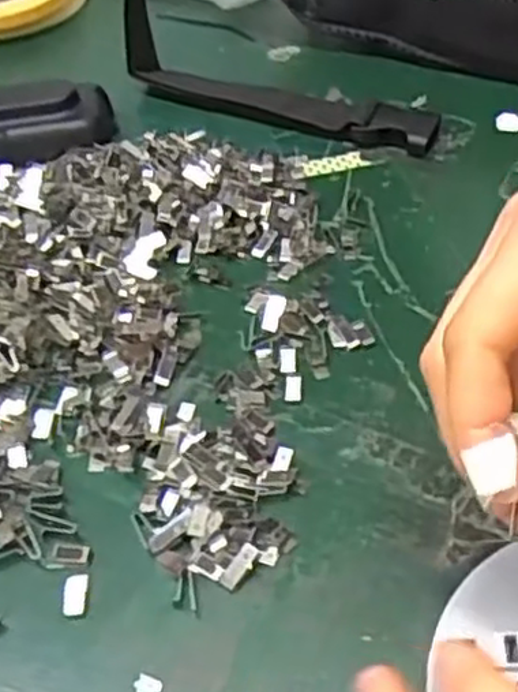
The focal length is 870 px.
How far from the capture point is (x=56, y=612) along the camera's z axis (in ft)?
0.879

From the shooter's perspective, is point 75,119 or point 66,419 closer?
point 66,419

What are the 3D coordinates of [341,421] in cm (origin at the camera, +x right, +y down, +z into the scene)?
(3.0, 2.7, 30.9)

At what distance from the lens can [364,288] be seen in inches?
14.04

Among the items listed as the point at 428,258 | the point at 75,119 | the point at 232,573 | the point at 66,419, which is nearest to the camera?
the point at 232,573

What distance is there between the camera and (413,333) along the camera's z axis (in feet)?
1.109

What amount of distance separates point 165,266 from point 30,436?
96 millimetres

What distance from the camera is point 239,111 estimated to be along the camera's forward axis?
46.1 cm

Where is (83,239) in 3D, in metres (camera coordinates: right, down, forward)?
(-0.072, -0.044, 0.371)

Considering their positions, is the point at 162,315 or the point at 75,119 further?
the point at 75,119

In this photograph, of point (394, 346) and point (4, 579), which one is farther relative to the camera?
point (394, 346)

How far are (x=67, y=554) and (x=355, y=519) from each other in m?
0.091

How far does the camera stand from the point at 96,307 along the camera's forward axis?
353 mm

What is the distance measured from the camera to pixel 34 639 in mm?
264

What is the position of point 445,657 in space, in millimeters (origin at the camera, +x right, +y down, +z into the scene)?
(43, 72, 199)

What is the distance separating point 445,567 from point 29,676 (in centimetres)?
12.4

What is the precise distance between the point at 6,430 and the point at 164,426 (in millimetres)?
57

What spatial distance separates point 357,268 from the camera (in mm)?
366

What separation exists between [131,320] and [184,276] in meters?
0.037

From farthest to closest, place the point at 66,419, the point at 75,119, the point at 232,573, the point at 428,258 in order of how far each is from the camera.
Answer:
the point at 75,119
the point at 428,258
the point at 66,419
the point at 232,573

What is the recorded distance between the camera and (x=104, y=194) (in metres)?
0.387

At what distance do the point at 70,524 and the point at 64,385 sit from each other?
62mm

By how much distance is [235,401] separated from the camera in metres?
0.319
